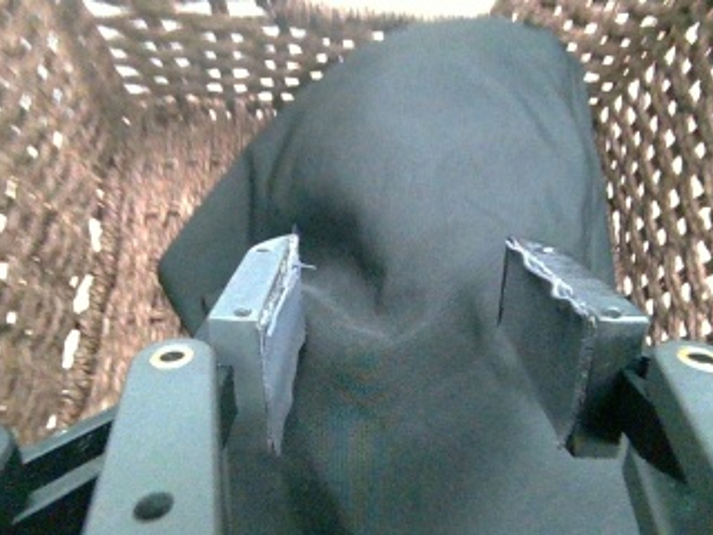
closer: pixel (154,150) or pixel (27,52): pixel (27,52)
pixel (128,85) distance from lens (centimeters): 22.3
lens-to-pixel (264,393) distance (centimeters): 7.8
